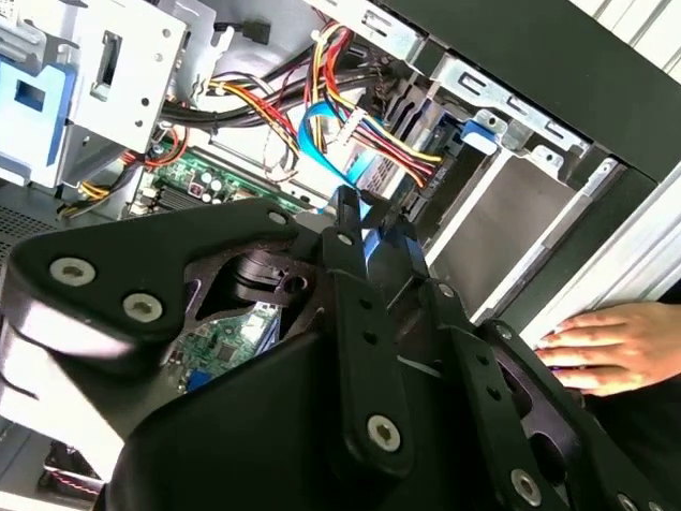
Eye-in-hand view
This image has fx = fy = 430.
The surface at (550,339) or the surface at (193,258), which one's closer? the surface at (193,258)
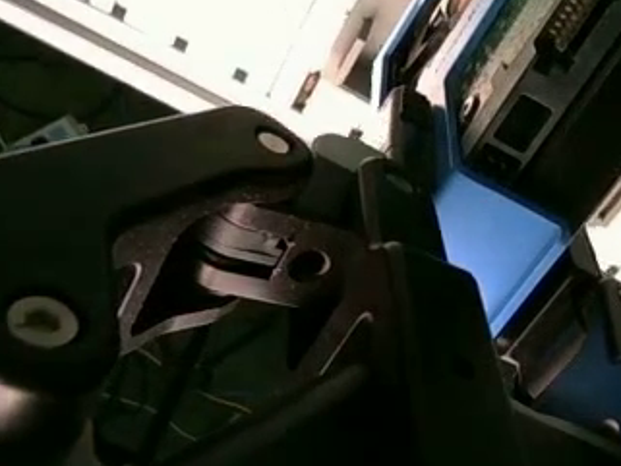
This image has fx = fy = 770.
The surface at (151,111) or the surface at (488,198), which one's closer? the surface at (488,198)
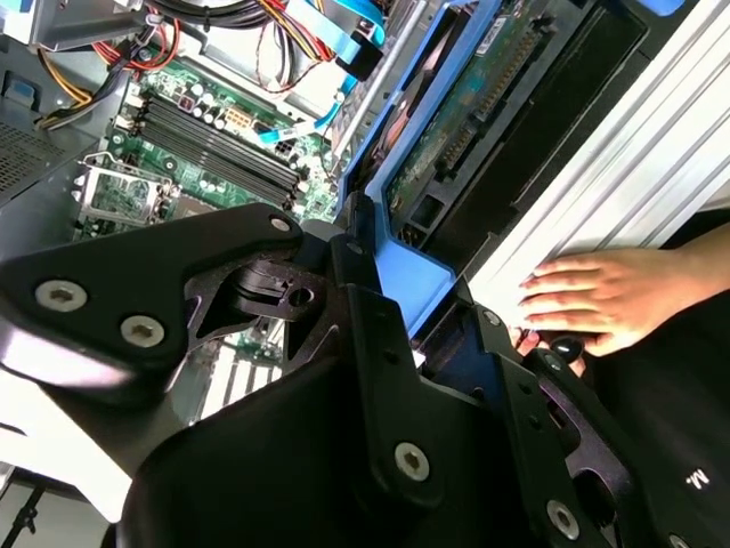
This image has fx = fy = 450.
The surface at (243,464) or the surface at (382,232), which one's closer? the surface at (243,464)
